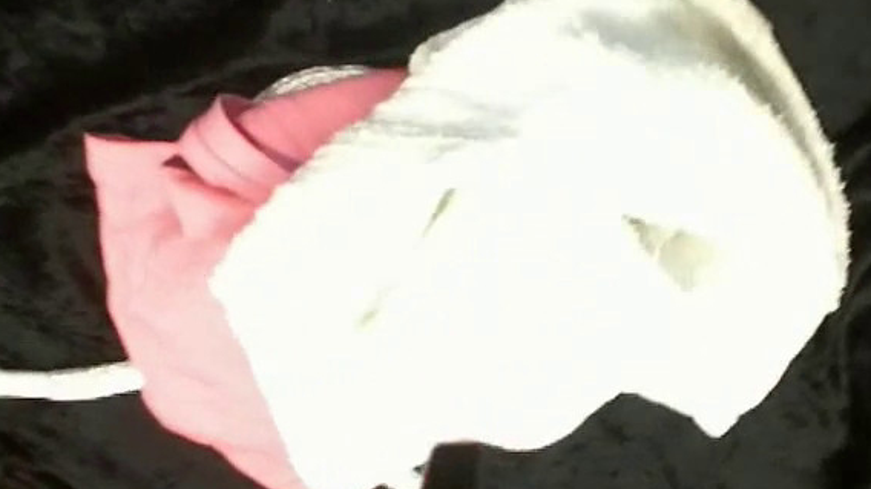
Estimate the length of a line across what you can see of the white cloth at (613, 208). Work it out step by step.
True size ≈ 21.4 cm
Edge pixels: (263, 391), (810, 107)
Size in pixels = sqrt((810 - 263)^2 + (391 - 107)^2) = 616 px
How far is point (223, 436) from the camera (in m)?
0.475
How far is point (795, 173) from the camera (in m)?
0.375
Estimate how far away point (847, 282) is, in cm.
44.1
